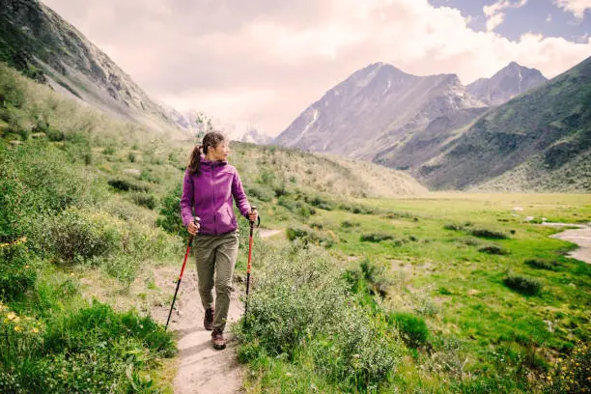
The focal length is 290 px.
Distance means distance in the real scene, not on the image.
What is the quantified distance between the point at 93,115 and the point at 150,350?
166 feet

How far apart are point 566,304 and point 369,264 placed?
1058cm

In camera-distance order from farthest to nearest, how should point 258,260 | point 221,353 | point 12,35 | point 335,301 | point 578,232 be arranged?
1. point 12,35
2. point 578,232
3. point 258,260
4. point 335,301
5. point 221,353

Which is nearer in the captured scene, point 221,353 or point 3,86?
point 221,353

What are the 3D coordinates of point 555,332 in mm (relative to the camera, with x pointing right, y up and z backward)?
(11005, -5737, -12211)

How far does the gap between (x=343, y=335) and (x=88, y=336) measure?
3.57 m

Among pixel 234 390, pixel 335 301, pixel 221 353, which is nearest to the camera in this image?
pixel 234 390

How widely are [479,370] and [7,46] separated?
9296cm

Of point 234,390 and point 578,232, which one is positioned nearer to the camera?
point 234,390

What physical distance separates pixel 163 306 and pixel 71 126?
33876 millimetres

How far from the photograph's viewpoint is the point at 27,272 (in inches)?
178

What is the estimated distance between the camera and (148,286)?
6.53 metres

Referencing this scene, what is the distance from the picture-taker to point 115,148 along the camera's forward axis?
33.7 metres

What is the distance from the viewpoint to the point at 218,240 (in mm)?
4699

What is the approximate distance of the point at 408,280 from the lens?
60.8ft

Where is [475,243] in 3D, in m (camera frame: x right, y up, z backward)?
(18.91, -4.92, -30.33)

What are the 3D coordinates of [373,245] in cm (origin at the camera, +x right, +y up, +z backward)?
(792, -497, -2941)

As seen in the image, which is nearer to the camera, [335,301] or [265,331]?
[265,331]

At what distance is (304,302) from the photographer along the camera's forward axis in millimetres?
5012

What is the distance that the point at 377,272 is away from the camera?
15.5 meters

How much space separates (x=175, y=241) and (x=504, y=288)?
1923cm

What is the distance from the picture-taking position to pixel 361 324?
4.62 m

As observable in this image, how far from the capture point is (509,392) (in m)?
5.09
